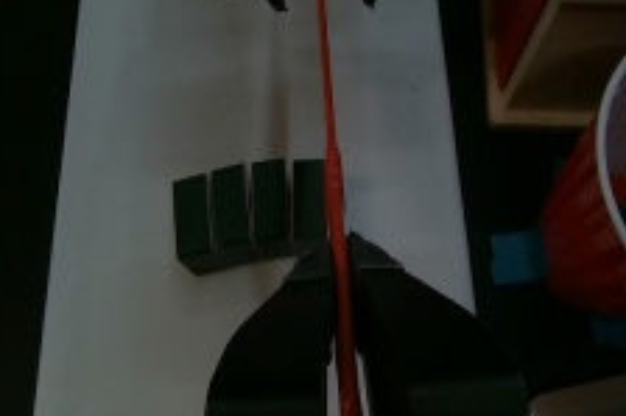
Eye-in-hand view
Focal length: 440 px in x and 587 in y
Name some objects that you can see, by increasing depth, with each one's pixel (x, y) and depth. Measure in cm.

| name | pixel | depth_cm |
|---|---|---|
| green block | [191, 205] | 25.1 |
| green block | [269, 185] | 25.3 |
| green block | [227, 185] | 25.4 |
| green block | [308, 174] | 25.4 |

